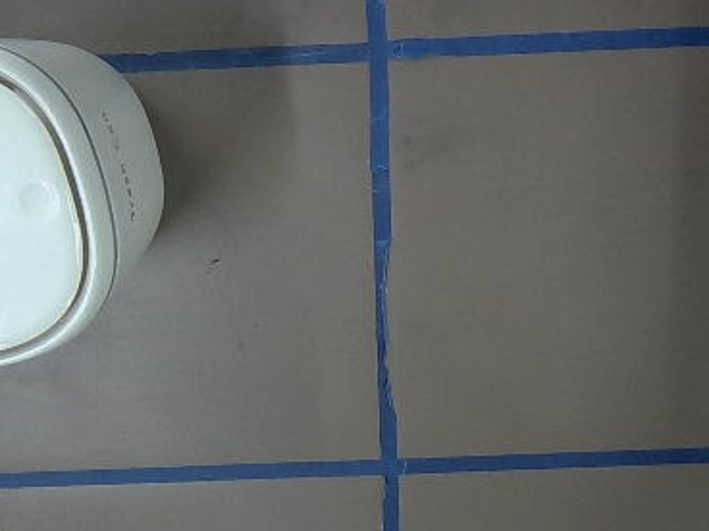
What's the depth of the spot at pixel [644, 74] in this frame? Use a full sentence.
Measured from the camera, the spot at pixel [644, 74] is 0.462 metres away.

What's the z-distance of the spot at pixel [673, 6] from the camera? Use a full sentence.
The camera is separated from the spot at pixel [673, 6] by 0.452 metres.

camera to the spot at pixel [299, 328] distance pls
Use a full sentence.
Relative to the camera, the spot at pixel [299, 328] sits at a depth of 0.506 metres.

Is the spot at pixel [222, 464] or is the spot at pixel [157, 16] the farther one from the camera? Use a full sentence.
Between the spot at pixel [222, 464] and the spot at pixel [157, 16], the one lying at greater depth is the spot at pixel [222, 464].

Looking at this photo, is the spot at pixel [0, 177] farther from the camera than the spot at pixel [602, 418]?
no

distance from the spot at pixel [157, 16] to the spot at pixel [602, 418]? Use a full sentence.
The direct distance between the spot at pixel [157, 16] and the spot at pixel [602, 418] works out to 0.334 metres.

